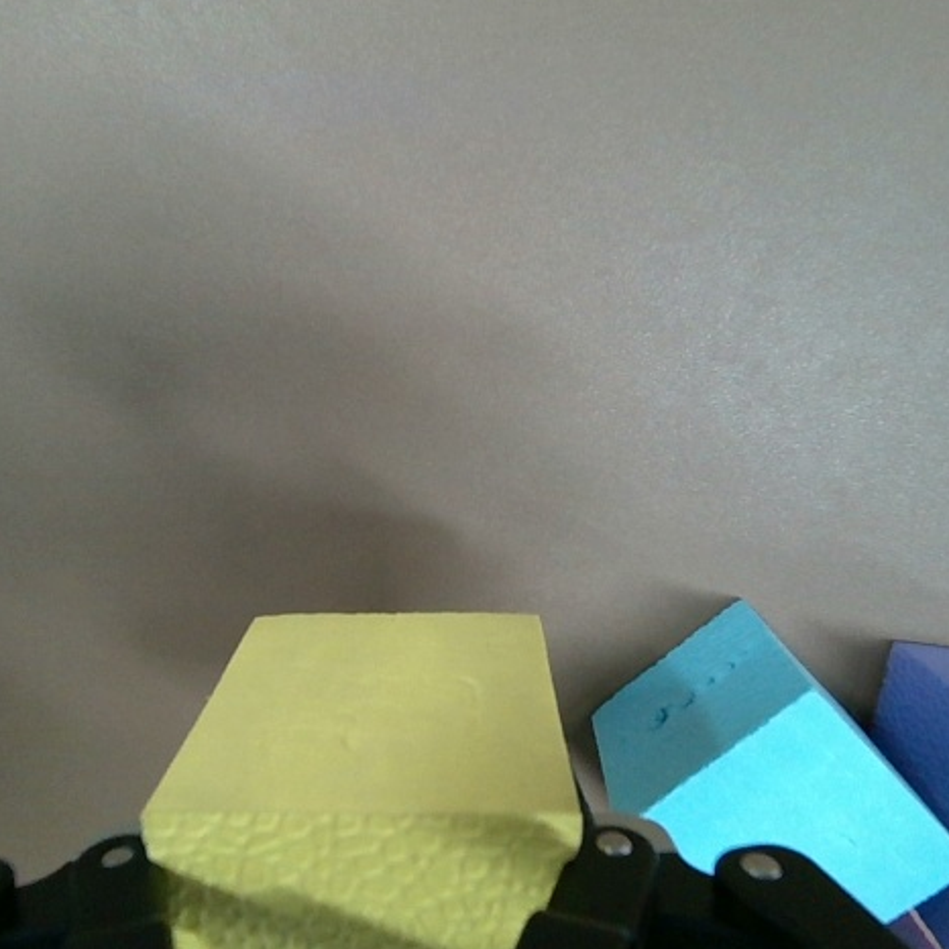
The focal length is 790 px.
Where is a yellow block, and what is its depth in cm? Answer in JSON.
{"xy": [363, 805], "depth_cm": 10.8}
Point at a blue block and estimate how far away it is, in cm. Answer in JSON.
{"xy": [726, 744], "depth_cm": 18.4}
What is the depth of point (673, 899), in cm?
10.7
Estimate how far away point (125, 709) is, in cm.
25.8
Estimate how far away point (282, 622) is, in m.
0.16
